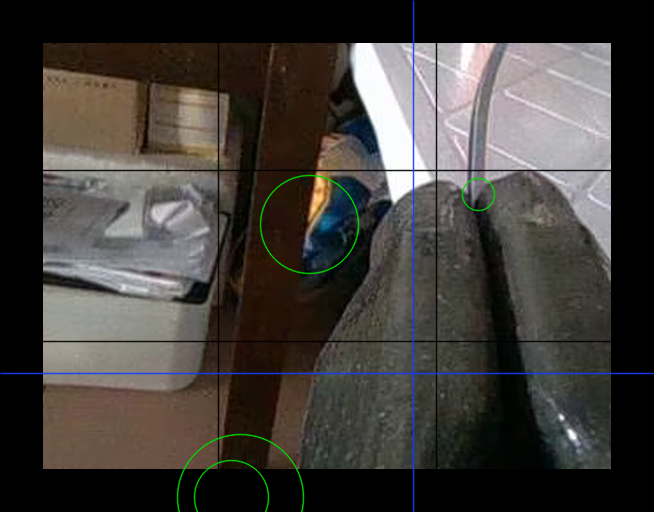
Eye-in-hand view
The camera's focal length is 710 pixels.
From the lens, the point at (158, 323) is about 1106 millimeters away.
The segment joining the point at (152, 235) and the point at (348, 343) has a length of 1054 millimeters.
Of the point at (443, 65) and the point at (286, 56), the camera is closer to the point at (443, 65).
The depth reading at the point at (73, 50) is 668 millimeters.
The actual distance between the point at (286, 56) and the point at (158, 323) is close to 565 millimeters.
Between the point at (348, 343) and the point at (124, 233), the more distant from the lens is the point at (124, 233).
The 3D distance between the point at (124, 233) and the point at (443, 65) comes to 650 millimeters.
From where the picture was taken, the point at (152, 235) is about 1090 millimeters away.
